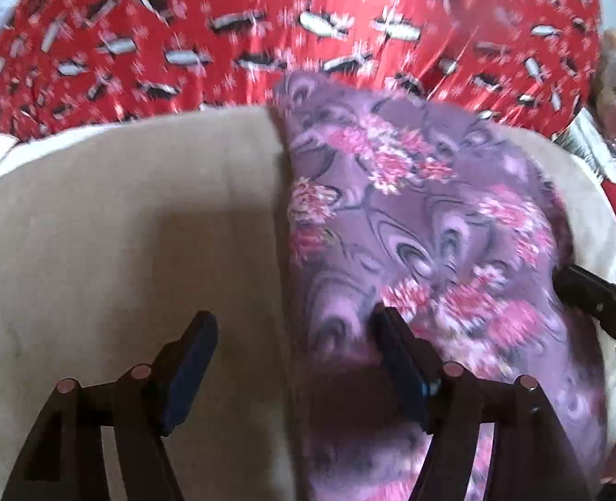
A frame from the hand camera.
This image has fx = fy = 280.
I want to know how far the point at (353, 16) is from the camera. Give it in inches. about 8.1 in
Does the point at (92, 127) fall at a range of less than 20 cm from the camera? nope
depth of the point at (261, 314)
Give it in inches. about 5.2 in
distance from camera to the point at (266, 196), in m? about 0.163 m
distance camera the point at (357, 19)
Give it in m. about 0.208 m
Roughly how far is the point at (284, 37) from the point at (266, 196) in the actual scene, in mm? about 194 mm
